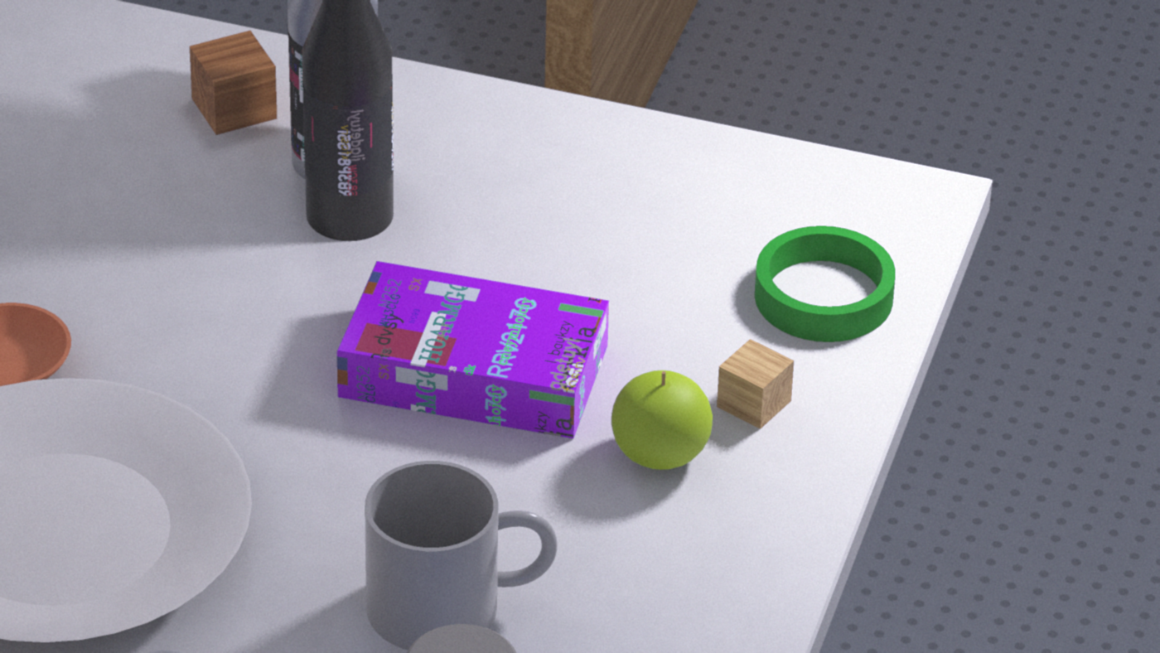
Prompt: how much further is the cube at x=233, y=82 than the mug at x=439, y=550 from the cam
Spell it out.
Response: Forty-two centimetres.

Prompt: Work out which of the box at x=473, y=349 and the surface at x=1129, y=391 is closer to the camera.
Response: The box at x=473, y=349.

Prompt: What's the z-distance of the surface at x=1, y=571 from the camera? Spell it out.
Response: Two hundred seventy centimetres.

